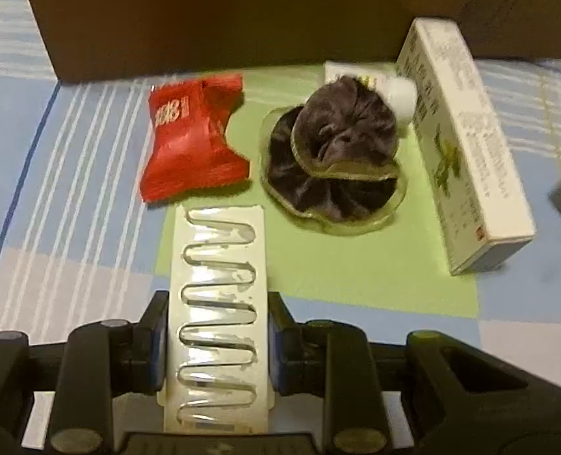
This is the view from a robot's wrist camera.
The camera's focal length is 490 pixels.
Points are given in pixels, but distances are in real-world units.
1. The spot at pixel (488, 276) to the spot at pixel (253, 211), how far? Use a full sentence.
The actual distance between the spot at pixel (488, 276) and the spot at pixel (253, 211) is close to 138 mm.
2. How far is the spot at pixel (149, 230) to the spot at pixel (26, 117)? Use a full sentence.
A straight line from the spot at pixel (149, 230) to the spot at pixel (26, 117) would be 93 mm long.
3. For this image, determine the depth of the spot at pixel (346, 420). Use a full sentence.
Measured from the camera, the spot at pixel (346, 420) is 71 mm away.
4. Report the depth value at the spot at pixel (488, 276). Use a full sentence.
The spot at pixel (488, 276) appears at a camera distance of 221 mm.
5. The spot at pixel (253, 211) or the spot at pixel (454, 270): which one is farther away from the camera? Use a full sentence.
Comparing the spot at pixel (253, 211) with the spot at pixel (454, 270), the object at greater depth is the spot at pixel (454, 270).
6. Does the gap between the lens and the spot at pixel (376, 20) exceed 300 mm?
No
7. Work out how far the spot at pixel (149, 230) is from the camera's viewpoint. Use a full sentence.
Measured from the camera, the spot at pixel (149, 230) is 207 mm away.
